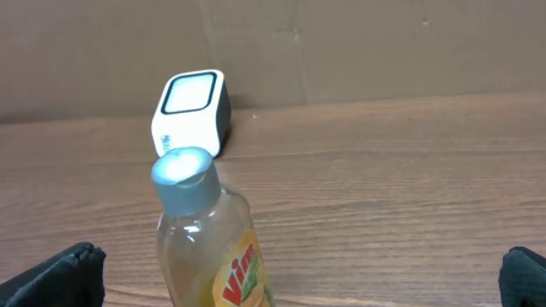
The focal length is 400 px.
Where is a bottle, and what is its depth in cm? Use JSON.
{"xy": [206, 238], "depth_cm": 20.3}
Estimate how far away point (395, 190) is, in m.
0.42
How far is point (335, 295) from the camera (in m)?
0.31
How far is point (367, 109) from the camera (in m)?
0.61
